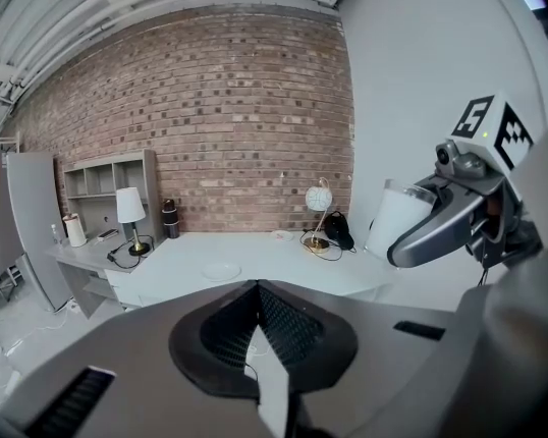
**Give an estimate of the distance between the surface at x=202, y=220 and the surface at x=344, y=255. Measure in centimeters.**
Close to 91.6 centimeters.

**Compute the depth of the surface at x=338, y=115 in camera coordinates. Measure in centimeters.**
Its depth is about 90.2 centimeters.

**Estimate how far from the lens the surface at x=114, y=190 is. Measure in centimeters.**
Roughly 68.4 centimeters from the viewpoint.

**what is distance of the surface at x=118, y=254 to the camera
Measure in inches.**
Approximately 25.0 inches.

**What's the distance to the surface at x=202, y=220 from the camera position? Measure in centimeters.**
I'd estimate 98.2 centimeters.

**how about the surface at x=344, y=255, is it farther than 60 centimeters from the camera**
Yes

